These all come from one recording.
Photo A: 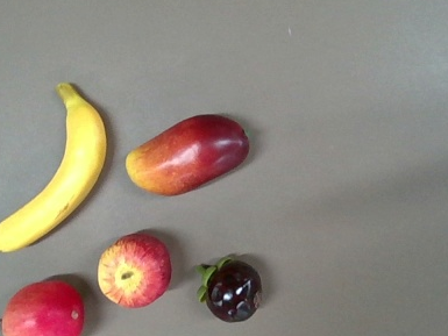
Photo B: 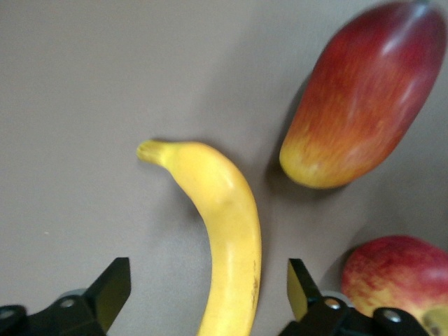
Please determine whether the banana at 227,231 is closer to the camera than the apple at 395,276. No
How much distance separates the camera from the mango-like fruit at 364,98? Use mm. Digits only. 140
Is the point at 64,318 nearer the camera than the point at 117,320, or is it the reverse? point at 64,318
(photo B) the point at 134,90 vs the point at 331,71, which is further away point at 134,90
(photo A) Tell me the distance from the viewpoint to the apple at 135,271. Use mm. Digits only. 425
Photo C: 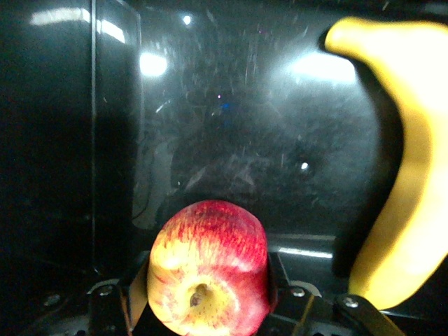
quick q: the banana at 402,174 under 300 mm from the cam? Yes
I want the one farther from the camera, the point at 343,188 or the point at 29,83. point at 343,188
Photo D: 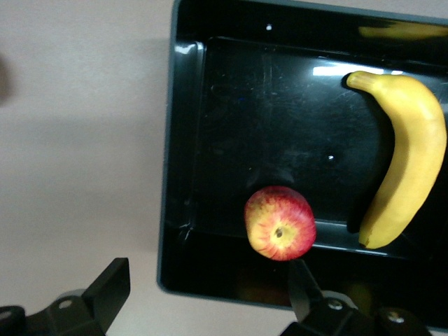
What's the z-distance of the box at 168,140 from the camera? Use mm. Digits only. 203
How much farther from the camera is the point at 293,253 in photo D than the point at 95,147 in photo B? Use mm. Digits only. 44
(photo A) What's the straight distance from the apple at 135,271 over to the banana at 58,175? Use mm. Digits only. 127
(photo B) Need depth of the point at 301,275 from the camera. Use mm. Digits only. 130
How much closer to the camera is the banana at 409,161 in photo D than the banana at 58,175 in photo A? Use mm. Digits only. 197
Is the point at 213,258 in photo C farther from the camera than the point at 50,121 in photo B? No
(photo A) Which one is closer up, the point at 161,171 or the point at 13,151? point at 161,171
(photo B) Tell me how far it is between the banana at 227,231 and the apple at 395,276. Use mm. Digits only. 97
